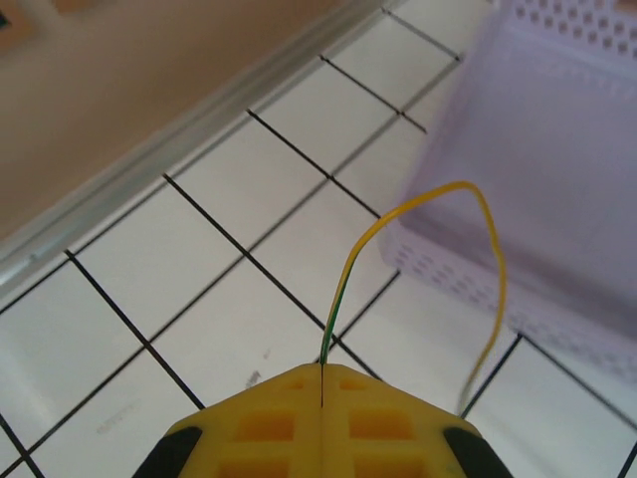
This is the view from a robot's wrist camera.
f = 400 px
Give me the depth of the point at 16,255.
About 314 mm.
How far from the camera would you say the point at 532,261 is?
About 317 mm.
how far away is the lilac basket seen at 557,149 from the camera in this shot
About 359 mm.
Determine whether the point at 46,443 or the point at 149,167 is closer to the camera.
The point at 46,443.
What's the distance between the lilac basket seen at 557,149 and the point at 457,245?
About 143 mm.
